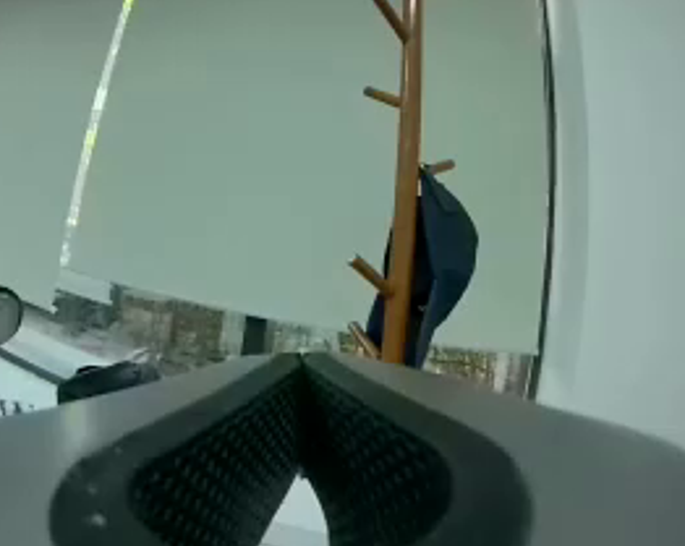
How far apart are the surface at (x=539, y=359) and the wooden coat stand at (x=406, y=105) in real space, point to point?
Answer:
around 101.5 cm
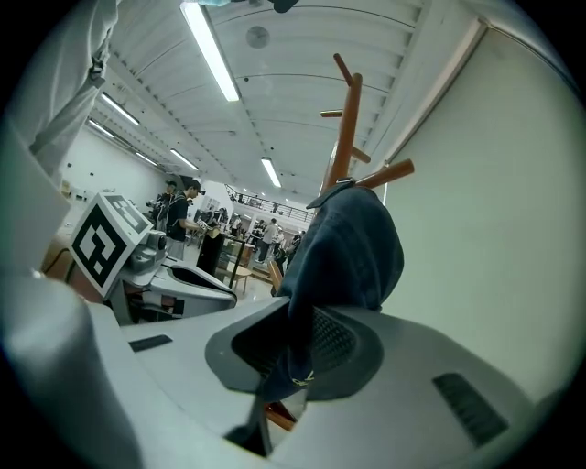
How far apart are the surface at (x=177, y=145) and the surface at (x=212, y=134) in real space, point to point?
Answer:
around 180.5 cm
